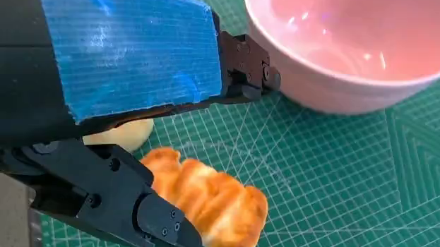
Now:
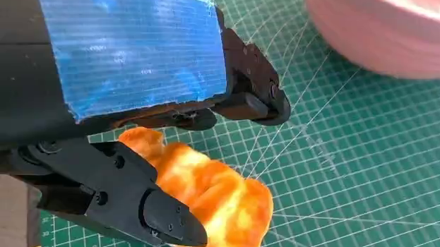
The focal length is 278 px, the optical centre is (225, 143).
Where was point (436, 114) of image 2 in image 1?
[368, 139]
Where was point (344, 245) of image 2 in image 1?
out of view
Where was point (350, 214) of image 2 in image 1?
[305, 228]
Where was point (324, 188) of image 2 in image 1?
[284, 207]
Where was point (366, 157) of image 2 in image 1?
[316, 179]
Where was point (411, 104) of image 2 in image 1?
[348, 132]
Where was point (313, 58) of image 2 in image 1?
[268, 99]
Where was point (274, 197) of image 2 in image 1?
hidden
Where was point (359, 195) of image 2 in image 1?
[311, 211]
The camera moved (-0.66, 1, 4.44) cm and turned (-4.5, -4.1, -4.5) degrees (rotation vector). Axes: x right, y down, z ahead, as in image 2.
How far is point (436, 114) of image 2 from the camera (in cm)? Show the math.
Same point in image 1: (368, 139)
Lens distortion: small
With the camera's turn undone = (368, 139) rotated by (4.5, 4.1, 4.5) degrees = (395, 129)
Disparity in x = 395 - 436 = -41 px
Pixels from centre = 395 - 225 = 170 px
Depth = (focal length * move right - pixels from centre * move ahead) / disparity = (278 * (-0.66) - 170 * 4.44) / (-41) = (-183.48 - 754.8) / (-41) = -938.28 / (-41) = 22.9 cm
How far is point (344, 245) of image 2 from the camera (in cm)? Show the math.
Same point in image 1: out of view, so can't triangulate
Depth ≈ 18.3 cm
